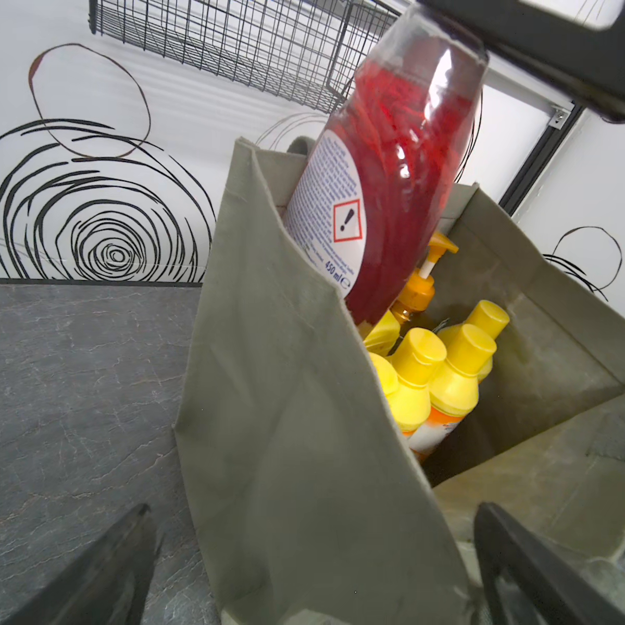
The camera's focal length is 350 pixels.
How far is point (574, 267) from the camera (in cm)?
69.1
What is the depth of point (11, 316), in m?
0.42
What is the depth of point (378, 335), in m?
0.26
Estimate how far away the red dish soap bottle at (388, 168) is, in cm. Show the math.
Physical size ≈ 6.2 cm
Endpoints: (320, 136), (447, 196)
Size in pixels = √((447 - 320)² + (196 - 136)²) = 140 px
Distance = focal length · physical size / size in pixels = 350 · 6.2 / 140 = 15.5 cm
